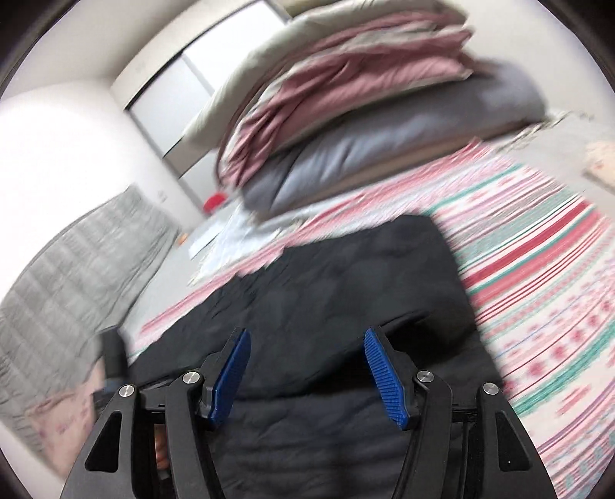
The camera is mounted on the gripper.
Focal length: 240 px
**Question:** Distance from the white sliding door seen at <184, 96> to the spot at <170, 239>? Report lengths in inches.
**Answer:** My estimate is 47.1 inches.

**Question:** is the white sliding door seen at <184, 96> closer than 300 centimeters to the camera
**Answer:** Yes

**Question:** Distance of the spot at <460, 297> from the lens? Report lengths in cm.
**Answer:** I'd say 17.4 centimeters.

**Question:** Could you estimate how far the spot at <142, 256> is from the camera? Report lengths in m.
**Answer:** The depth is 1.122 meters.

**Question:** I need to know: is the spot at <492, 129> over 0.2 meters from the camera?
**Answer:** Yes

